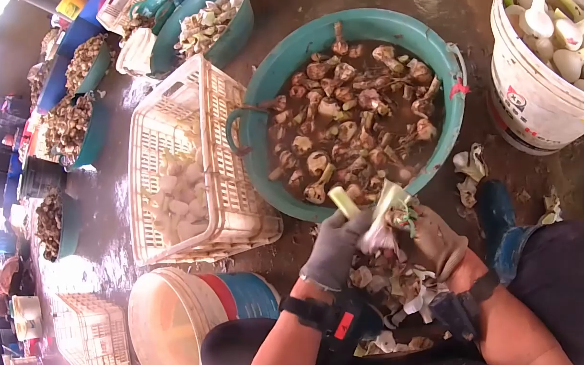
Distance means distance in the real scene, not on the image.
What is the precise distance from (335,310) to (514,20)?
1.799 feet

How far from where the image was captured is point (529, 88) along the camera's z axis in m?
0.337

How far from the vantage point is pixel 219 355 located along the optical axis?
1.371 feet

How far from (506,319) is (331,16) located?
2.441ft

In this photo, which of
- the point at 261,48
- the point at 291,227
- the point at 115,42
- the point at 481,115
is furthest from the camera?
the point at 115,42

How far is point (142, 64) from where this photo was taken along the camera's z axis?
115.3cm

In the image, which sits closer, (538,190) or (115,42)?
(538,190)

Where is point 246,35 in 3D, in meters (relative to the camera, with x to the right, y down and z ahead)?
(-0.197, -0.589, 1.073)

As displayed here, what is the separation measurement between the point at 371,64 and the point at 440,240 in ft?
1.692

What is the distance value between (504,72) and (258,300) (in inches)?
28.86

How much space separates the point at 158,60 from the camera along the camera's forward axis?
44.40 inches

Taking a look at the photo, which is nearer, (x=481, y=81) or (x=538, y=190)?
(x=538, y=190)

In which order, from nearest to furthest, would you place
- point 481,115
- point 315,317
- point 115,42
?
point 315,317
point 481,115
point 115,42

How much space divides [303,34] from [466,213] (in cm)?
60.5

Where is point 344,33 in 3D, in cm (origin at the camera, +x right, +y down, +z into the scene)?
(12.4, -39.9, 70.3)

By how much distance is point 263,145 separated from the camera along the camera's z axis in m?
0.756

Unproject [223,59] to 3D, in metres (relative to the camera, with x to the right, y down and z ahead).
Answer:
(-0.274, -0.479, 1.057)

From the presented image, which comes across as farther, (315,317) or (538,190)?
(538,190)

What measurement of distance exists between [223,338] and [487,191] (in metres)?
0.605

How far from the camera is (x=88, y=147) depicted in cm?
176.8

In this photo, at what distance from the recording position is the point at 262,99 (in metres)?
0.787

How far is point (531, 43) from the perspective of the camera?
1.066 feet

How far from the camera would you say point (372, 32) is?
672 millimetres
